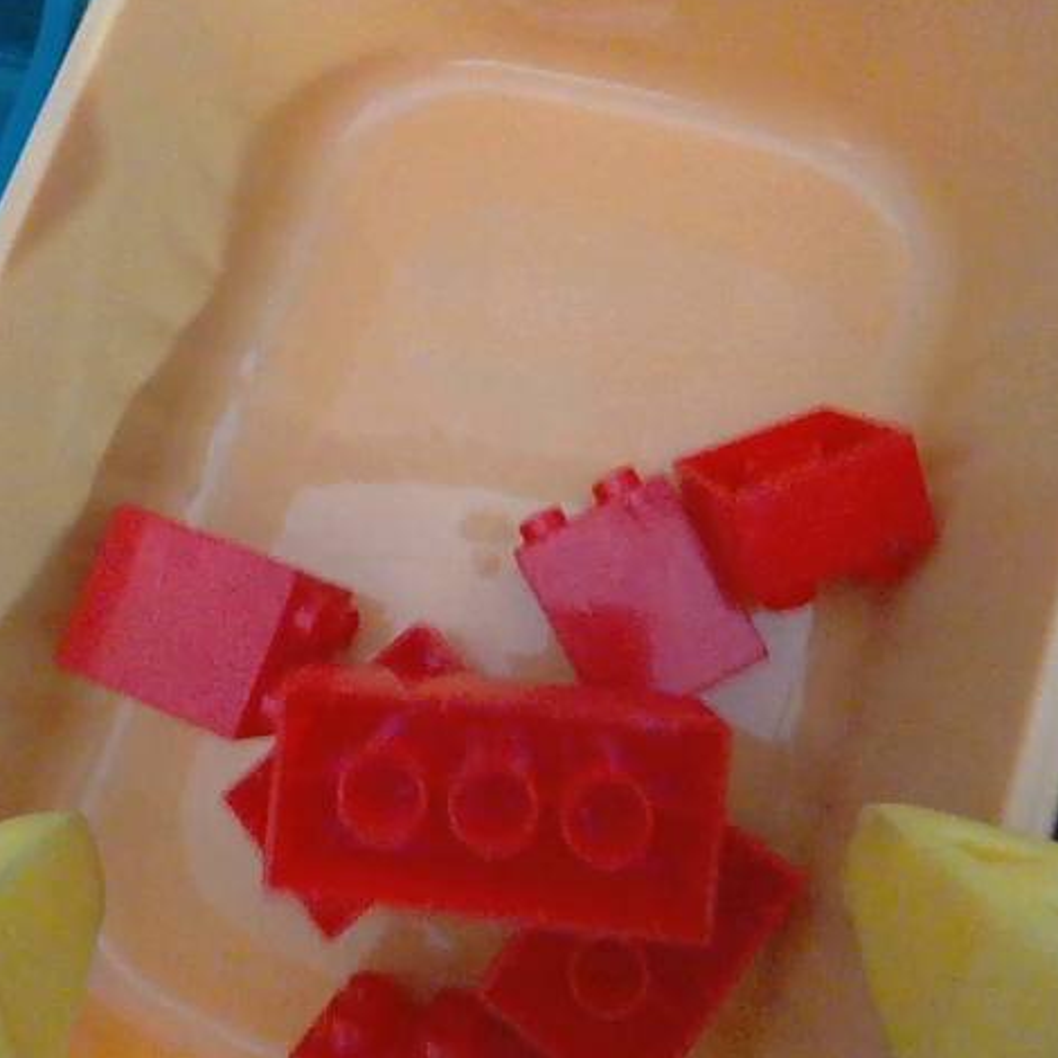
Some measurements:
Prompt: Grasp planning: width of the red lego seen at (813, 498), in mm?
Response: 35 mm

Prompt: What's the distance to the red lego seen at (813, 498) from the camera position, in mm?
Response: 142 mm

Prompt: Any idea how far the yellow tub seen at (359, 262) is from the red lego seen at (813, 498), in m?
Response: 0.109 m

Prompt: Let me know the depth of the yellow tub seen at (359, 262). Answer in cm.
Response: 19.5 cm

